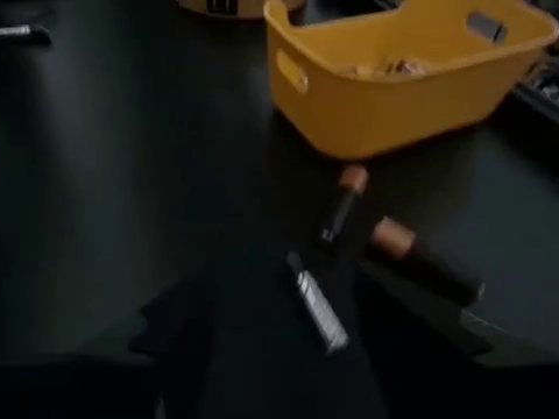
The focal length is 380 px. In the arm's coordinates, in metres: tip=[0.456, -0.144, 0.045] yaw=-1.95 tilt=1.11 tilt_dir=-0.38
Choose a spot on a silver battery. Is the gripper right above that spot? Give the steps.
Silver battery: at (318, 307)
Where the gripper would land: (272, 350)
Error right in the image ~ 0.019 m
Error up in the image ~ 0.014 m
Image right, in the arm's axes = (cos(yaw), sin(yaw)) = (cos(-1.95), sin(-1.95)) = (-0.370, -0.929)
Image up, in the arm's axes = (-sin(yaw), cos(yaw)) = (0.929, -0.370)
Move = error right * image right + error up * image up = 0.019 * (-0.370, -0.929) + 0.014 * (0.929, -0.370) = (0.006, -0.023) m
Target = tip + move = (0.456, -0.144) + (0.006, -0.023) = (0.462, -0.167) m
Length of the move = sqrt(0.006**2 + (-0.023)**2) = 0.024 m
Lined up (within 0.02 m)? 0.024 >= 0.02, so no
